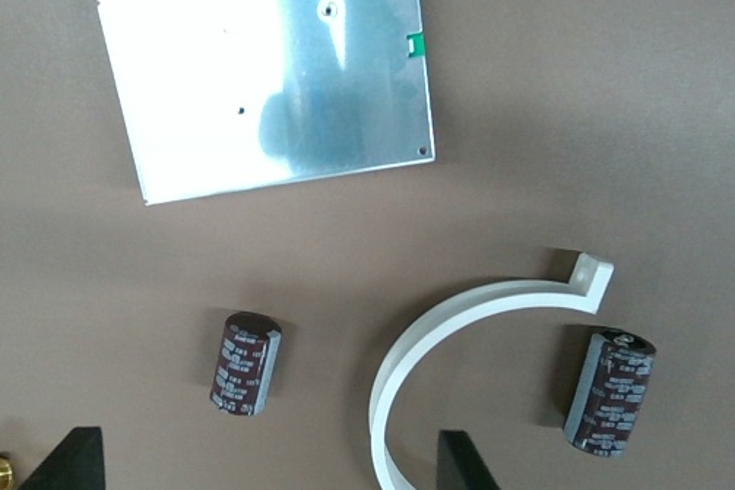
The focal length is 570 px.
Query: If the length of the capacitor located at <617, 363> is found by multiplying the length of the shiny metal plate located at <266, 56> by some factor, would a factor smaller than 1 be wrong?
A) no
B) yes
Result: A
Query: If you need the shorter item, which of the shiny metal plate located at <266, 56> or the capacitor should you not choose?
A) the shiny metal plate
B) the capacitor
Result: A
Query: If the robot kept only the right half of the image, would the white curved bracket still be visible?
A) yes
B) no
Result: A
